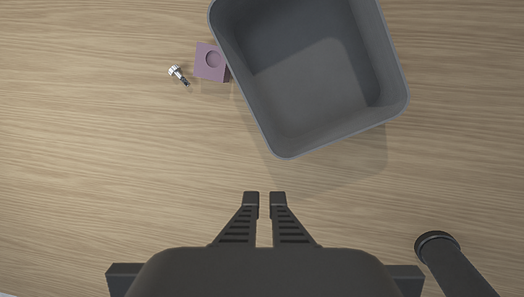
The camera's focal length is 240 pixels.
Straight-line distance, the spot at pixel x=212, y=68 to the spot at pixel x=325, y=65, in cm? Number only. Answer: 23
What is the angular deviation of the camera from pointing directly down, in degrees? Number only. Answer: 20
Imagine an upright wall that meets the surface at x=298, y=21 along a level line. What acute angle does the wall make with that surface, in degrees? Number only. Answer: 90
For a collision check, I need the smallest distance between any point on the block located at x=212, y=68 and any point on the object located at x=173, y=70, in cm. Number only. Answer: 3
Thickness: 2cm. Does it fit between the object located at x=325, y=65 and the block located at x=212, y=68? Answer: No
